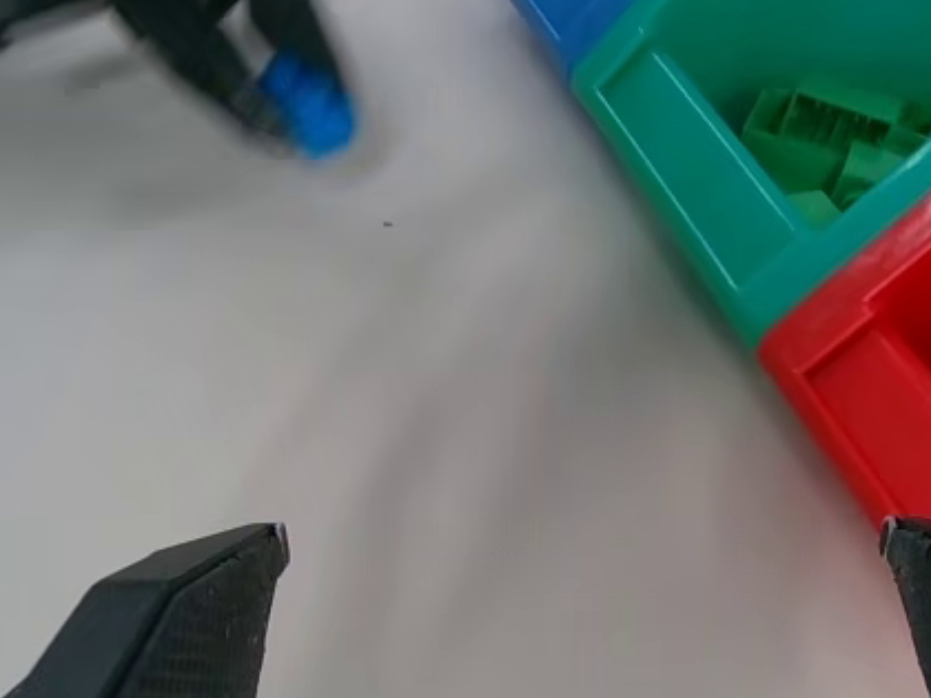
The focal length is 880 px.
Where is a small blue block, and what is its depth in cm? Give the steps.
Position in the image: (311, 100)
Edges: (284, 116), (337, 84)
Span in pixels = sqrt((337 - 284)**2 + (116 - 84)**2) = 62 px
True span ~ 1.9 cm
Depth = focal length * true span / span in pixels = 880 * 1.9 / 62 = 27.0 cm
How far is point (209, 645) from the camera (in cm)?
7.9
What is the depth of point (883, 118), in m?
0.25
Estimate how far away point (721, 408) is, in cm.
23.7
